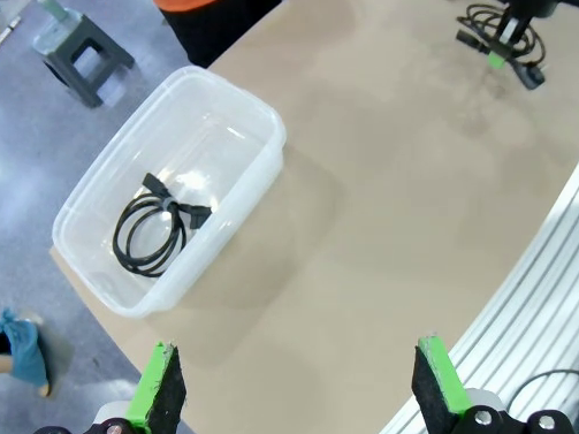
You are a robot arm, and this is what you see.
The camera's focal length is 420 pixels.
When the spot at pixel (21, 340) and the spot at pixel (121, 112) are compared by distance to the camera, the closer is the spot at pixel (21, 340).
The spot at pixel (424, 244) and the spot at pixel (108, 397) sit about 1.47 m from each other.
A string stretched from the spot at pixel (121, 112) to the spot at pixel (20, 409) would measure 1.52 m.
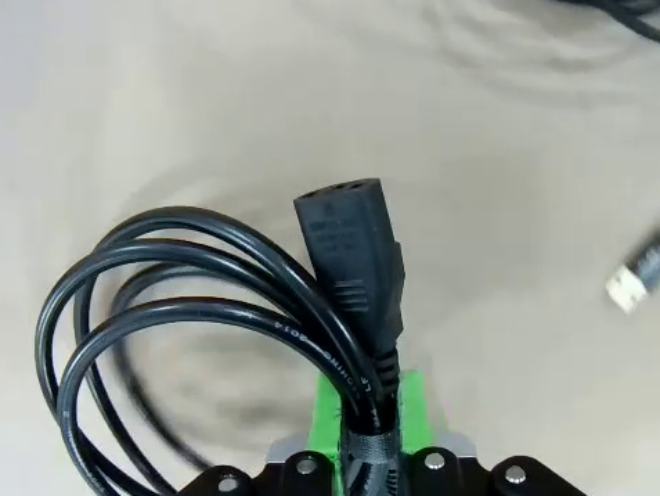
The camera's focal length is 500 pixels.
The spot at pixel (476, 233) and the spot at pixel (489, 380) sit about 0.06 m from each other.
A string stretched from the spot at pixel (407, 466) to the spot at pixel (259, 29) would measure 0.13 m.
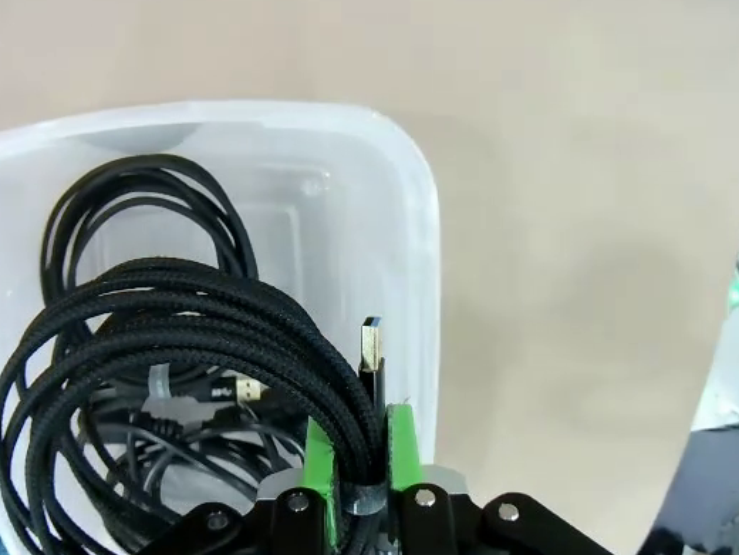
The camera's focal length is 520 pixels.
The spot at pixel (581, 245) and the spot at pixel (513, 249) sit about 0.05 m from each other.
A string stretched from the spot at pixel (294, 111) to the spot at pixel (728, 143) would measure 0.37 m.
